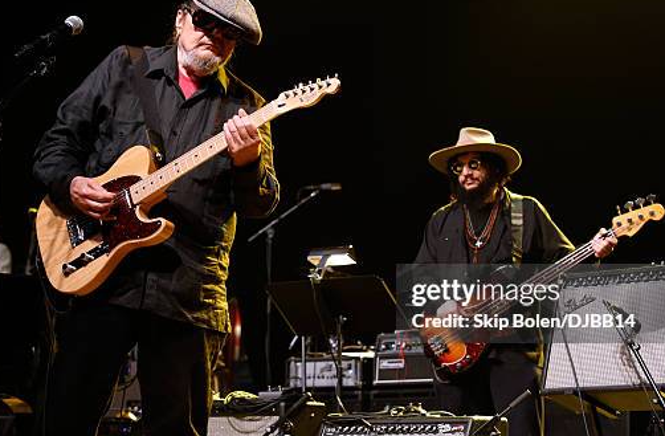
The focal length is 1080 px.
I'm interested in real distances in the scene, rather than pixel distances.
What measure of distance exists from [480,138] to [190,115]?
9.90 ft

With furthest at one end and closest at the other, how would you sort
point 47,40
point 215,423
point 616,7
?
point 616,7 > point 215,423 > point 47,40

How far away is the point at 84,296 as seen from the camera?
3.46 m

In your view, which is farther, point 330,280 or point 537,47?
point 537,47

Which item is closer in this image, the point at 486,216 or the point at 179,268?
the point at 179,268

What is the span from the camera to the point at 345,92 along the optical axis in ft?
32.8

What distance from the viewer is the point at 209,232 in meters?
3.57

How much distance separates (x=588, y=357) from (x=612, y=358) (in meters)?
0.14

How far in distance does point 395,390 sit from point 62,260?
174 inches

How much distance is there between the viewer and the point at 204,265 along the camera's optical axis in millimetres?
3554

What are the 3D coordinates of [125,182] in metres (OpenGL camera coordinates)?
(-0.69, 0.12, -3.58)

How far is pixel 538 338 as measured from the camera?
5.47 m

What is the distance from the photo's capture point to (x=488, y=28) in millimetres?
9250

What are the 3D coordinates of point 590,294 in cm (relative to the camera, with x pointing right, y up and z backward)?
(130, -39, -546)

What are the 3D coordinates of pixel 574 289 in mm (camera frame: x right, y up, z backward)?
(1238, -366, -5543)

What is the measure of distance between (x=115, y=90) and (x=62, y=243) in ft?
1.82

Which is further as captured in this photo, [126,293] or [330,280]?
[330,280]

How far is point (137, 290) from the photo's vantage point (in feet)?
11.2

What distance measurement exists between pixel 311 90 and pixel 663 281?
2345 millimetres

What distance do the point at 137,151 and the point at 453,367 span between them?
246 centimetres

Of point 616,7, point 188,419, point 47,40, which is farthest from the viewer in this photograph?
point 616,7

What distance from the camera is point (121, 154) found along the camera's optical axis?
367 cm

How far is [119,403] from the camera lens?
24.0 ft
